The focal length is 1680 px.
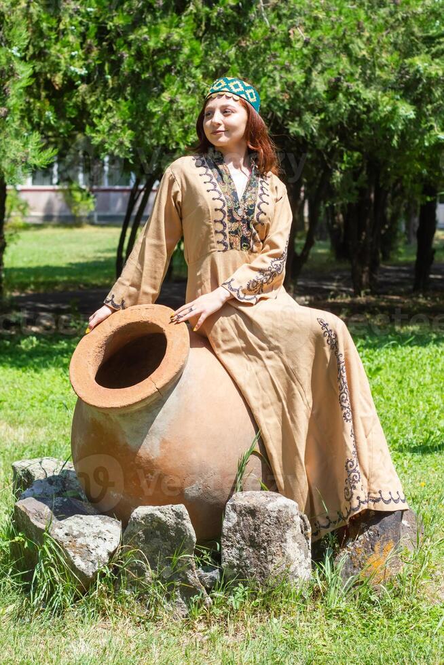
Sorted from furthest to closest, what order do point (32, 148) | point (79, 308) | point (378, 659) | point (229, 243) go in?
point (79, 308)
point (32, 148)
point (229, 243)
point (378, 659)

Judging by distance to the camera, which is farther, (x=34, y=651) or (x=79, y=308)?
(x=79, y=308)

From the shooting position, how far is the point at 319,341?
6.82 m

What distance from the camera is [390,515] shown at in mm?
6791

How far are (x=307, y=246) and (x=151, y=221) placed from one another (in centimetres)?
1635

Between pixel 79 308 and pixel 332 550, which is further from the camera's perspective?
pixel 79 308

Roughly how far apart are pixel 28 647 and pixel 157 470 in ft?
2.83

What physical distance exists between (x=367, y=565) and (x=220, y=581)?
0.63m

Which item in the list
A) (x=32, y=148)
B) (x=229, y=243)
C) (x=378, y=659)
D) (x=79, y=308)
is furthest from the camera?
(x=79, y=308)

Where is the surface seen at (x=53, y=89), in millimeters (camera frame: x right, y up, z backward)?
(-1636, 2361, -16324)

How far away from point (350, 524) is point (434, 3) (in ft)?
38.4

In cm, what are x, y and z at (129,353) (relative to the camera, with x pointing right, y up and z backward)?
(-40, -9, -731)

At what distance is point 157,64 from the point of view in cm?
1476

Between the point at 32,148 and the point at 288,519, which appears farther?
the point at 32,148

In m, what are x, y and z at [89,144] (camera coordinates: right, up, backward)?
(-1.39, 1.98, -17.68)

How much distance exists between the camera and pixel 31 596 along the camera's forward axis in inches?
256

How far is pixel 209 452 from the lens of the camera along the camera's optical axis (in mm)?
6463

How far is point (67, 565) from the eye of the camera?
20.9 ft

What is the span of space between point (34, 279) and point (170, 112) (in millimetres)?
17714

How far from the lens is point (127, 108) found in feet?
48.3

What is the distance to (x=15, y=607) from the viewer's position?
6.48m

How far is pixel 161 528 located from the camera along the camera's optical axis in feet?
20.6

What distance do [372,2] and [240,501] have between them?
38.4ft
